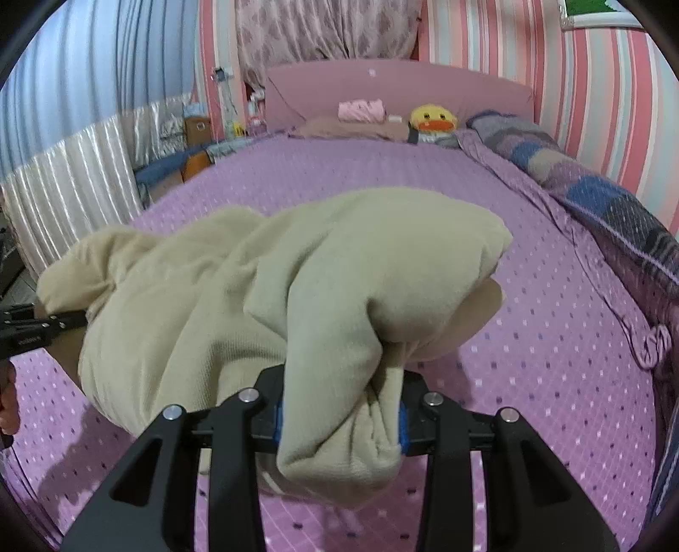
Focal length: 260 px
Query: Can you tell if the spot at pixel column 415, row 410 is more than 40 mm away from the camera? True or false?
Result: true
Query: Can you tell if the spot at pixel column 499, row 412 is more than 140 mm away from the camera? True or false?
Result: false
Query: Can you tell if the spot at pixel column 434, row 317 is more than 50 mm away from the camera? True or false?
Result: true
